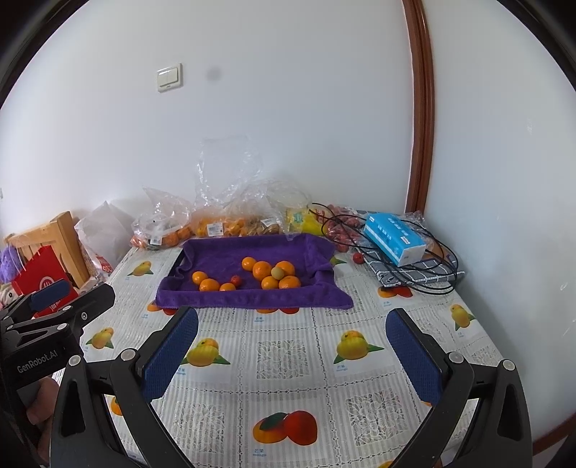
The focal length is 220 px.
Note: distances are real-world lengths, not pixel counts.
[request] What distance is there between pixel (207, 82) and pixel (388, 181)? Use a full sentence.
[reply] The estimated distance from pixel (388, 181) to pixel (207, 82) is 26.4 in.
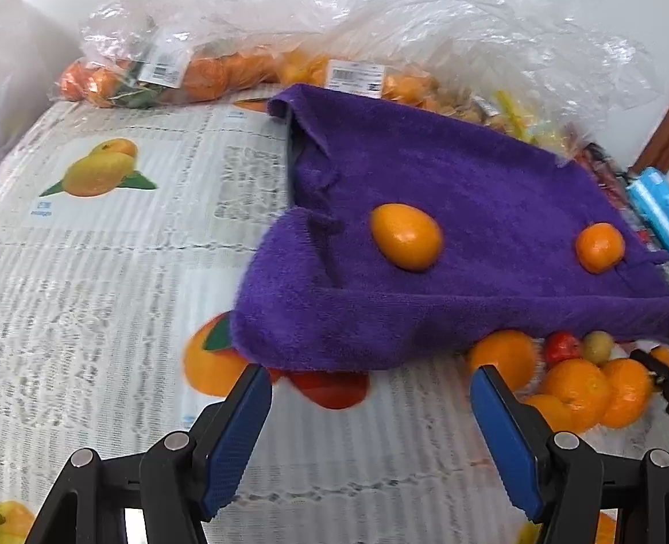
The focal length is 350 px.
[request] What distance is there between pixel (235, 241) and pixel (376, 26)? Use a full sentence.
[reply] The estimated distance from pixel (376, 26) to pixel (235, 241) is 9.2 in.
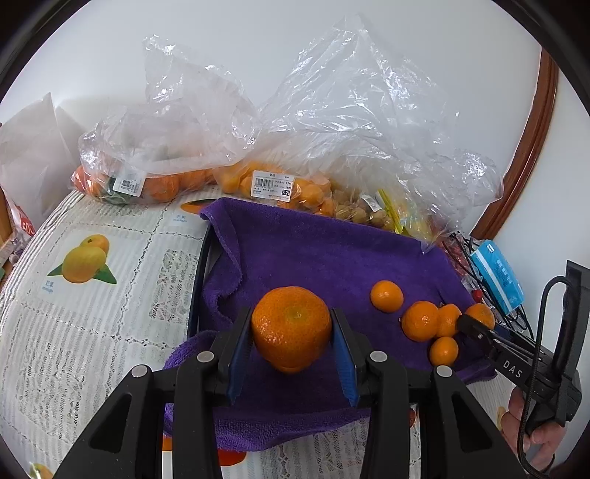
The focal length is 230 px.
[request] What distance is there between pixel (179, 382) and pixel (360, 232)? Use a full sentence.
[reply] The estimated distance from pixel (360, 232) to pixel (179, 382) is 10.1 in.
